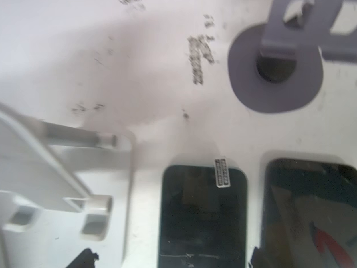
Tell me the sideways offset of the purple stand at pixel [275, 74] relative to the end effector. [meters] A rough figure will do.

Right by 0.09 metres

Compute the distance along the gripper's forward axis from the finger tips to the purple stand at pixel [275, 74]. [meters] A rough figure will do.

0.12 metres

